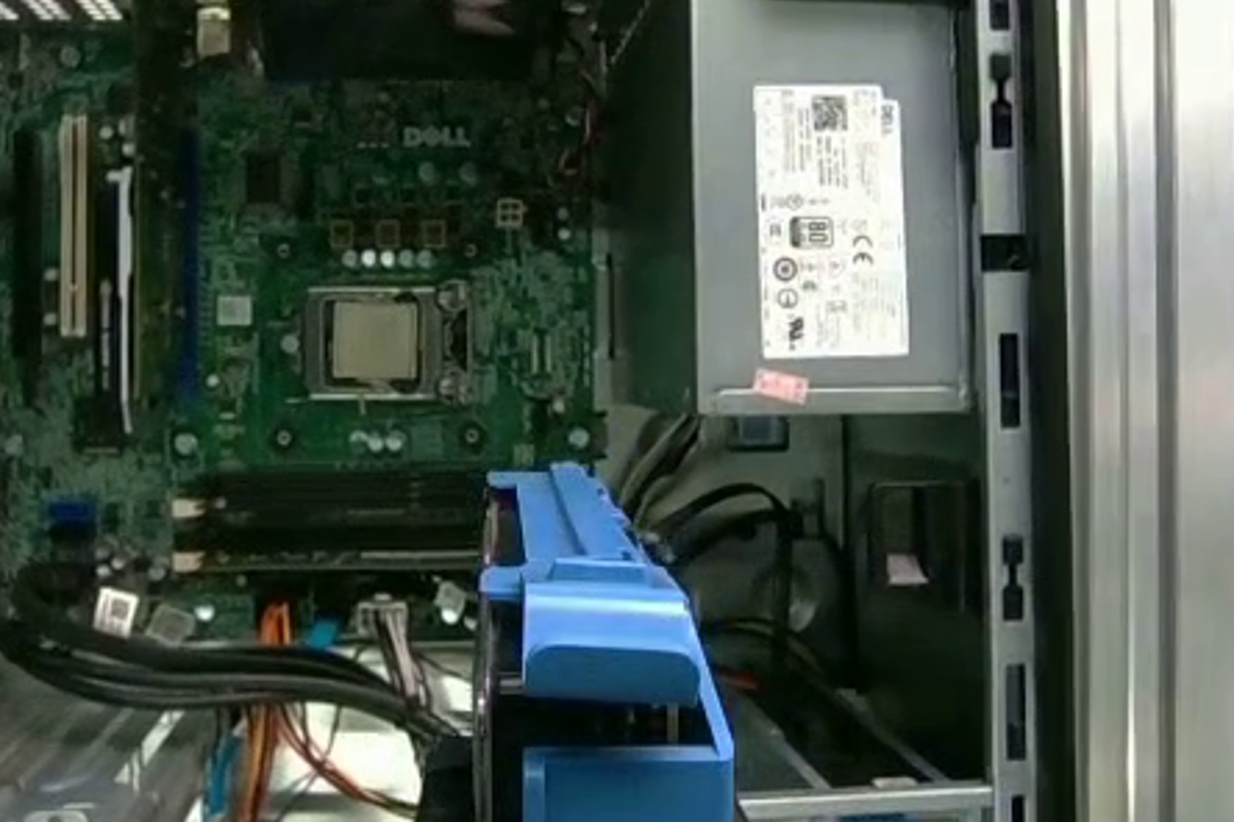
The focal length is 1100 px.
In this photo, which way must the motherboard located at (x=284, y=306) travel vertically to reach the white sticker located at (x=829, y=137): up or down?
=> Up
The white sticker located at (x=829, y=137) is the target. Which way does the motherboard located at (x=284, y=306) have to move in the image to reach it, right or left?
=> Right
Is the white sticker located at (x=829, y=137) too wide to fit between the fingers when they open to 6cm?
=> Nope
